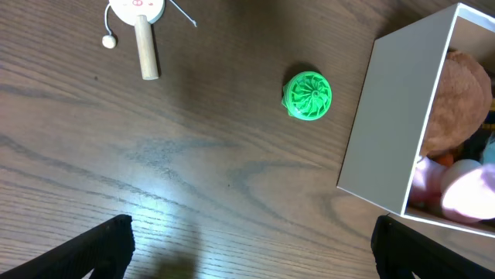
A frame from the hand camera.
Answer false or true: in the wrist camera view, the gripper is to the left of the green round toy.
true
To slide the green round toy away from the brown plush, which way should I push it, right or left, from the camera's view?
left
Should the camera pan left to bring the brown plush to the centre of the shot?
no
